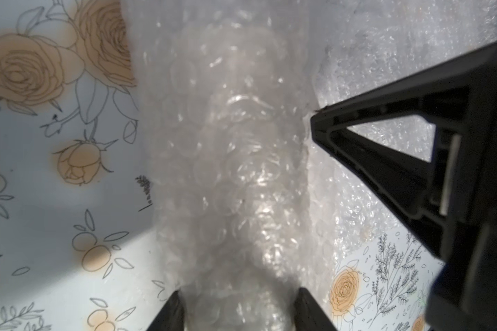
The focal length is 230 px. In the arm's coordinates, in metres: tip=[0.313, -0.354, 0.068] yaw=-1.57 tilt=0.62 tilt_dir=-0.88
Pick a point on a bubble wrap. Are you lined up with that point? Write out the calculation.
Bubble wrap: at (264, 210)
Spot straight below the gripper: (236, 299)
Offset right in the picture ≈ 0.008 m
Offset up in the picture ≈ 0.035 m
Picture right, in the arm's axes = (cos(yaw), sin(yaw)) = (cos(-1.57), sin(-1.57)) = (0.001, -1.000)
Picture up, in the arm's axes = (-sin(yaw), cos(yaw)) = (1.000, 0.001)
Move = offset right · picture right + offset up · picture up = 0.008 · (0.001, -1.000) + 0.035 · (1.000, 0.001) = (0.035, -0.008) m
Goal = tip + move = (0.313, -0.354) + (0.035, -0.008) = (0.348, -0.362) m
Distance to move = √(0.035² + (-0.008)²) = 0.036 m
Lined up (within 0.02 m)? 0.036 ≥ 0.02, so no
